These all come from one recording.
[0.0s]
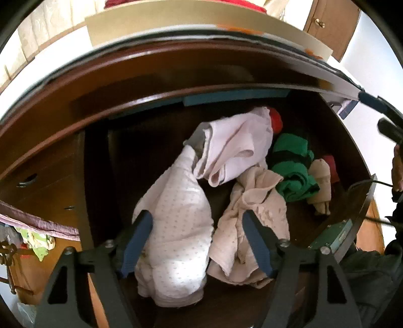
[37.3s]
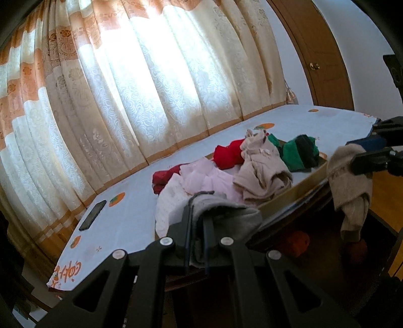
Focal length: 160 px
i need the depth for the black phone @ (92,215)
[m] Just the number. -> 0.462
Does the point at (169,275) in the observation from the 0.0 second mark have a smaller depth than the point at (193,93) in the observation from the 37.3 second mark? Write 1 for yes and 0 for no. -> 1
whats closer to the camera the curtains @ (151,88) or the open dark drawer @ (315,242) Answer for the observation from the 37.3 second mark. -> open dark drawer
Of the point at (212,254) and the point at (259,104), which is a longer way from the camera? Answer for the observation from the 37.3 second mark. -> point at (259,104)
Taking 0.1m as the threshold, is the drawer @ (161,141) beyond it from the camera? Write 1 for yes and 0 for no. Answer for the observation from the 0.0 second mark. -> 1
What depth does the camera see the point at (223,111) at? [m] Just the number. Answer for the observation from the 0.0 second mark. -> 0.257
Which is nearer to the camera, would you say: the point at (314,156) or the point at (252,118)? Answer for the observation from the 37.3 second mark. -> point at (314,156)
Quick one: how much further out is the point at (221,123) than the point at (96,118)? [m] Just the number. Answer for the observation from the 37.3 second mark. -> 0.154
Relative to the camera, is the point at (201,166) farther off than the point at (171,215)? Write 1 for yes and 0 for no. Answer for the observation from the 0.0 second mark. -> 1
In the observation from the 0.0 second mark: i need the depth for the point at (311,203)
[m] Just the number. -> 0.203
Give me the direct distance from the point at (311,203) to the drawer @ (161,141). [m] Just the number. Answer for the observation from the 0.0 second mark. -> 0.266
